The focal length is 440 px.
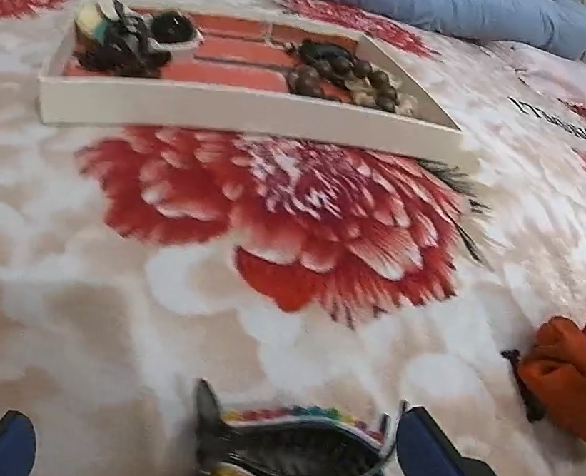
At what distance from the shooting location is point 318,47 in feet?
1.441

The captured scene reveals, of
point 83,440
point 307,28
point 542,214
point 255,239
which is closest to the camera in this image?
point 83,440

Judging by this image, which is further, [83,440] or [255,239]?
[255,239]

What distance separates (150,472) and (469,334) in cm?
17.6

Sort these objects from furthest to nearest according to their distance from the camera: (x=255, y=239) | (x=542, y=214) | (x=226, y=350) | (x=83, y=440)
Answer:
(x=542, y=214) → (x=255, y=239) → (x=226, y=350) → (x=83, y=440)

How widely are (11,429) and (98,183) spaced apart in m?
0.170

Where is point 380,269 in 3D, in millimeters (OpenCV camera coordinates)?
(48, 16, 241)

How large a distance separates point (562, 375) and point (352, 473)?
0.132 m

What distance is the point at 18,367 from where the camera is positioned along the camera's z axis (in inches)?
5.42

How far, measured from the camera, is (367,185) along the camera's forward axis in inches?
11.84

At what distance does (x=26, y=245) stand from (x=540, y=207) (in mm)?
405

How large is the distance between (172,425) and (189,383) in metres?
0.020

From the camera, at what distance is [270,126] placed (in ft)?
1.003

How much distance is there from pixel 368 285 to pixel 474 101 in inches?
16.09

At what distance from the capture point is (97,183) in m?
0.224

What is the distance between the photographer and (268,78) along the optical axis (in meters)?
0.391

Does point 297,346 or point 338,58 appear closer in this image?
point 297,346

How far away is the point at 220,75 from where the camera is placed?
0.371m

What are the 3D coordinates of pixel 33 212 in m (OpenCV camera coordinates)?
(-0.130, -0.016, 0.196)

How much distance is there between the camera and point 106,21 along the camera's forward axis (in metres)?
0.344

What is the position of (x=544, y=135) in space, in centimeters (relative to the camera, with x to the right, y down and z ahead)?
(36.8, -15.4, 55.4)

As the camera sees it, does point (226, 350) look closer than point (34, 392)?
No

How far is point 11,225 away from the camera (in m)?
0.186
